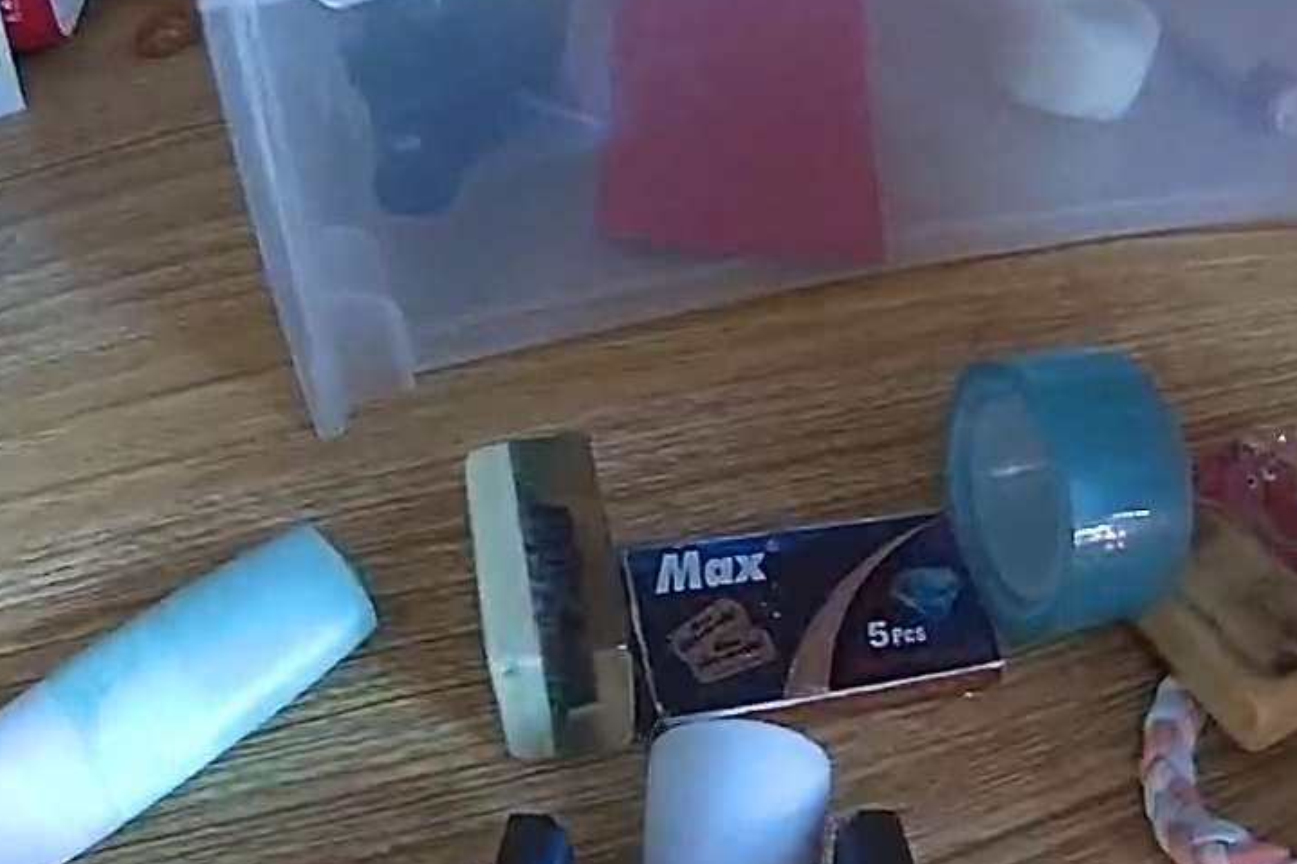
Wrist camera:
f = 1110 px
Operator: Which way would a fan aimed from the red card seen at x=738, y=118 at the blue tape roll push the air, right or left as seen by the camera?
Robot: right
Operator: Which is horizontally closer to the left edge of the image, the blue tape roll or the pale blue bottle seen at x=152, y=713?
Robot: the pale blue bottle
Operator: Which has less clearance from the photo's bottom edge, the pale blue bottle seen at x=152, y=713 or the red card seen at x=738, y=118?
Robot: the pale blue bottle
